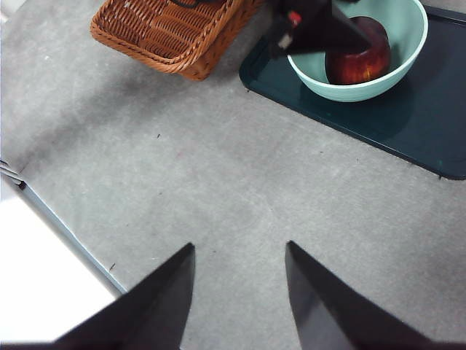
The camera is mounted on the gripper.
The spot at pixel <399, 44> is 2.7 cm above the tabletop.
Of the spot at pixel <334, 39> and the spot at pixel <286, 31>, the spot at pixel <334, 39> is lower.
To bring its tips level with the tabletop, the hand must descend 18.3 cm.
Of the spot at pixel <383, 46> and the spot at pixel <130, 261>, the spot at pixel <130, 261> is lower.
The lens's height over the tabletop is 30.1 cm.
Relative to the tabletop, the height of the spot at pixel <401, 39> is 3.1 cm.
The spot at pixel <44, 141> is 0.0 cm above the tabletop.
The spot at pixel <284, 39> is 10.1 cm above the tabletop.
